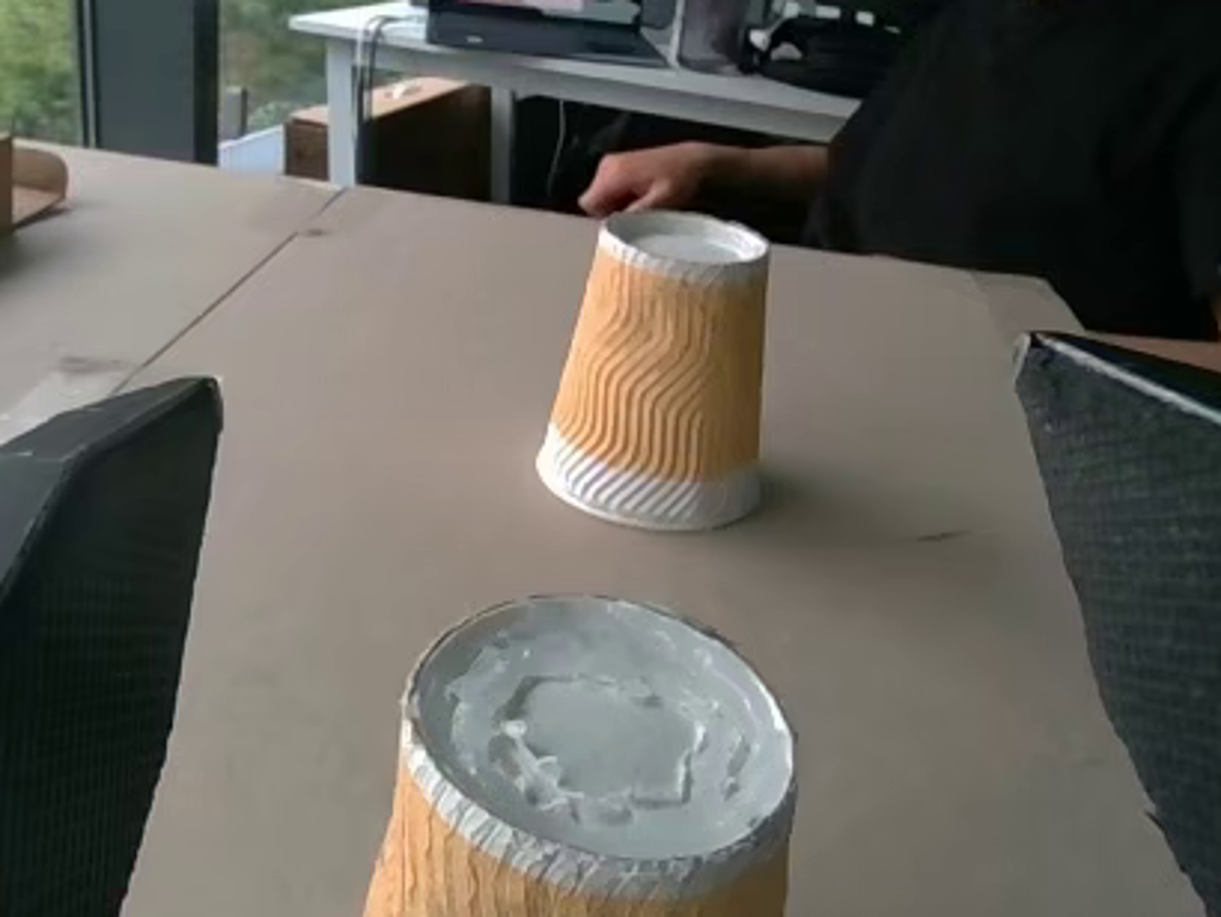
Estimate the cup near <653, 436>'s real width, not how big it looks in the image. approximately 6.0 centimetres
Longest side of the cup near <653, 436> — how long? approximately 10.1 centimetres
